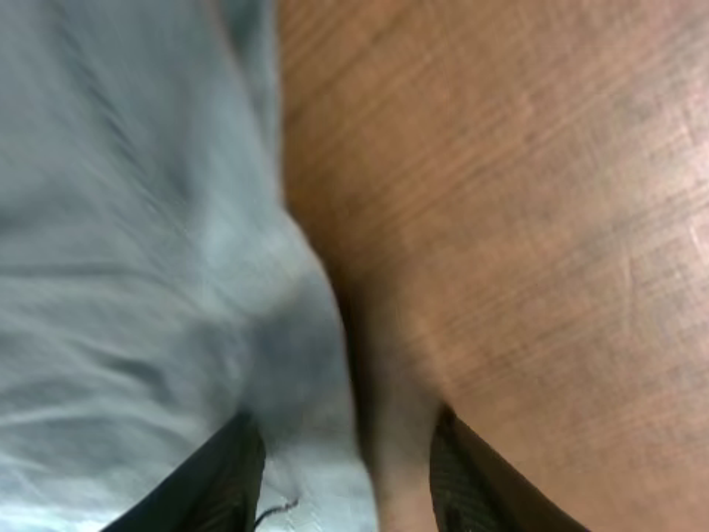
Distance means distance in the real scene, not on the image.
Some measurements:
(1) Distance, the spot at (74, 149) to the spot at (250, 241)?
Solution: 0.033 metres
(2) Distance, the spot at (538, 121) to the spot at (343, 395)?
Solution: 0.058 metres
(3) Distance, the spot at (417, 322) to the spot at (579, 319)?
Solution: 0.027 metres
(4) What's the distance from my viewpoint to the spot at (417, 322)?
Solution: 0.086 metres
